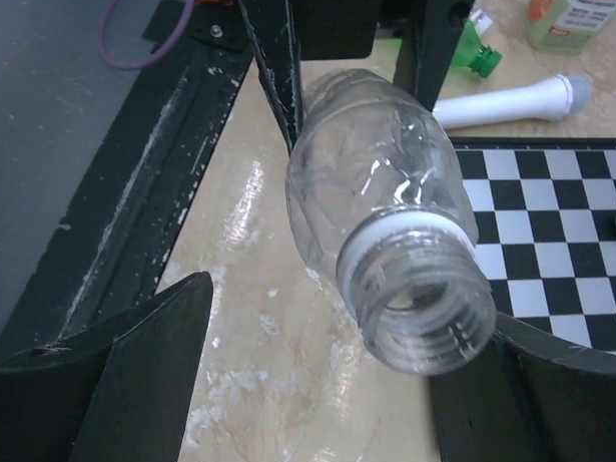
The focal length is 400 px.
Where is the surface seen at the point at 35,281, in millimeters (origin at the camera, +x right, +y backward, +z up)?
(-255, -369, -47)

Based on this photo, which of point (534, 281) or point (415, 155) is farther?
point (534, 281)

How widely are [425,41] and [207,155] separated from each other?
0.314 m

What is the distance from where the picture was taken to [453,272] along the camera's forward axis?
71 millimetres

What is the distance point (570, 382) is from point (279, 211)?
364 mm

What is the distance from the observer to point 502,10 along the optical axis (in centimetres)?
51.2

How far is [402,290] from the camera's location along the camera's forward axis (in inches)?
2.81

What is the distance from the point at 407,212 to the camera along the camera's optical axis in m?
0.083

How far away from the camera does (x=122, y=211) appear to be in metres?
0.395

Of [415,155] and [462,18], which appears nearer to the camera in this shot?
[415,155]

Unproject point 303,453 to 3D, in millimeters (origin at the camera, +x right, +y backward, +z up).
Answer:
(-4, -343, -196)

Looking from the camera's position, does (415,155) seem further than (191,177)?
No

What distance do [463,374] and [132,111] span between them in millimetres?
435

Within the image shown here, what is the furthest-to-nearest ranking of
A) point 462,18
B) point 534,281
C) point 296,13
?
point 534,281, point 296,13, point 462,18

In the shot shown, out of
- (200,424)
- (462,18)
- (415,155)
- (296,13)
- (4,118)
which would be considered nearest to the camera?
(415,155)

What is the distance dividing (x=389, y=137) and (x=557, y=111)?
1.416 ft

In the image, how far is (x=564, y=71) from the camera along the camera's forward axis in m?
0.487

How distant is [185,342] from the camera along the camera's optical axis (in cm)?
12.1

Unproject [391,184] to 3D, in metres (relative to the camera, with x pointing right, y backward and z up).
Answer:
(0.020, -0.093, 0.011)

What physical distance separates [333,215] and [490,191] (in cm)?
36.3

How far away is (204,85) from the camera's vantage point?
0.447 meters

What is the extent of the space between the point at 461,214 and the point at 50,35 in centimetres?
53.3

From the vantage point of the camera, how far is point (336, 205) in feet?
0.317
